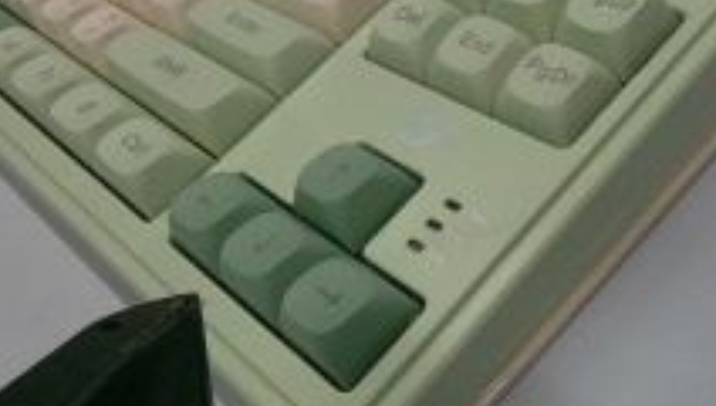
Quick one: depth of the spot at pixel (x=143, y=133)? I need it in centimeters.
16.8 centimeters.
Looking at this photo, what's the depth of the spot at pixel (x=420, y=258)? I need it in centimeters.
12.7 centimeters.
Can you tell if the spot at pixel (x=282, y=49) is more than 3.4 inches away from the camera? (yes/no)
Yes.
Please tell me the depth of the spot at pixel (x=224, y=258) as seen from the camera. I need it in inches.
5.3 inches.
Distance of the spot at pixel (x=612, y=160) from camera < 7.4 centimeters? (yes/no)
No.
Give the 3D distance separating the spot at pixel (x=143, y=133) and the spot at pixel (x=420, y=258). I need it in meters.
0.073 meters.
